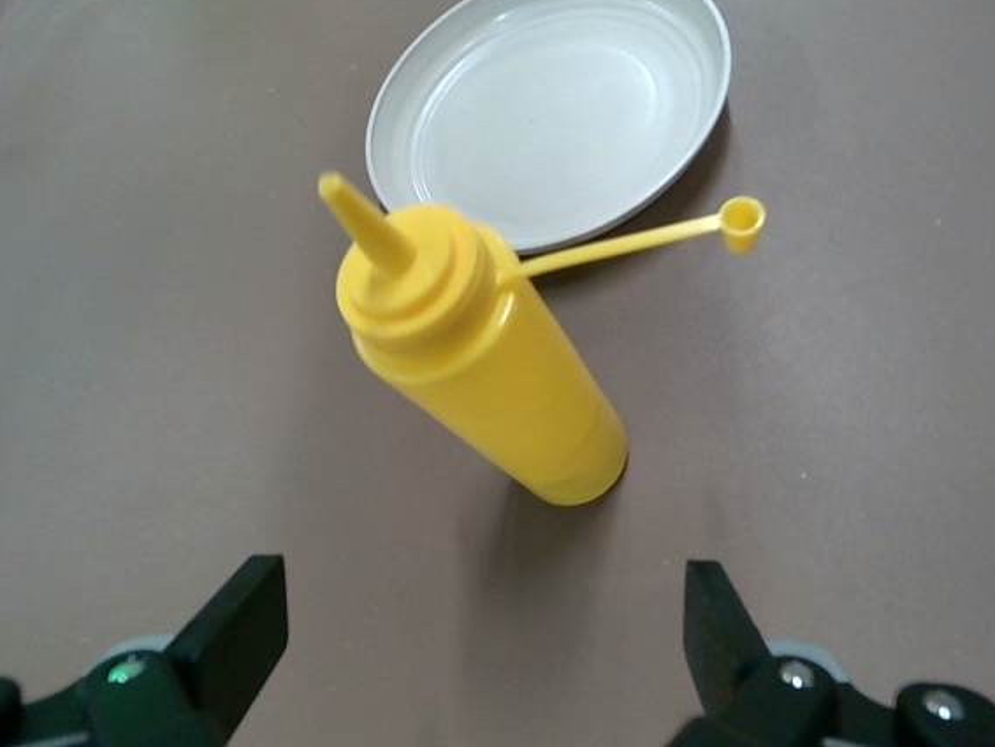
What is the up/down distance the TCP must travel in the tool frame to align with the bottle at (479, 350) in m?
0.054 m up
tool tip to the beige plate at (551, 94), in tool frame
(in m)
0.021 m to the right / 0.162 m up / 0.228 m forward
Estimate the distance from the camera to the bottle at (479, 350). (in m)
0.160 m
